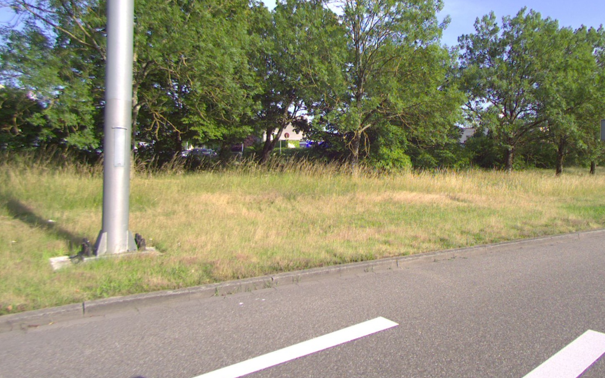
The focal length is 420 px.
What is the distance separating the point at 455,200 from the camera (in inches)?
512

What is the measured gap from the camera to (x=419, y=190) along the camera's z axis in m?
15.2

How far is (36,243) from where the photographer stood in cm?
694

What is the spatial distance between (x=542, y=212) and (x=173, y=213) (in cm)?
909

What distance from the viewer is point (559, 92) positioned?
91.2 ft

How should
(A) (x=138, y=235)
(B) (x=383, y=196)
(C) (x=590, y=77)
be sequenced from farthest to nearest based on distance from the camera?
(C) (x=590, y=77) → (B) (x=383, y=196) → (A) (x=138, y=235)

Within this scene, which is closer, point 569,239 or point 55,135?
point 569,239

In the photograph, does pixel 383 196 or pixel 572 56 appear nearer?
pixel 383 196

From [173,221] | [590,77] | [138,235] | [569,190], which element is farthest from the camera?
[590,77]

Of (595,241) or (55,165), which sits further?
(55,165)

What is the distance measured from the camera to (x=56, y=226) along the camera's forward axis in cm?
801

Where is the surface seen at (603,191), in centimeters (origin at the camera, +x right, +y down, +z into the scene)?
(1569, 14, 2059)

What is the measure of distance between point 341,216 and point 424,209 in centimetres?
269

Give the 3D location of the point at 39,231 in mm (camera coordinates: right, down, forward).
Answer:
(-4528, 691, 7695)

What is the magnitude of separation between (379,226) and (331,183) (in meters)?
5.20

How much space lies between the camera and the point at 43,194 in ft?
33.6

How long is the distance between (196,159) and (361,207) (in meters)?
18.1

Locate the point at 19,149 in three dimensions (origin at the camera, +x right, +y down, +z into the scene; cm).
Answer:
(-1413, -196, 2207)

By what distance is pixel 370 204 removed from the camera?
1158 centimetres

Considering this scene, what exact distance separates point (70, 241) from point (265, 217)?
3754mm

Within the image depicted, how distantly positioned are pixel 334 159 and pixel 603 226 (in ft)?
63.7

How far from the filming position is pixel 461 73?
2789cm

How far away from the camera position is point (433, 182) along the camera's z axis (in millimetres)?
16332
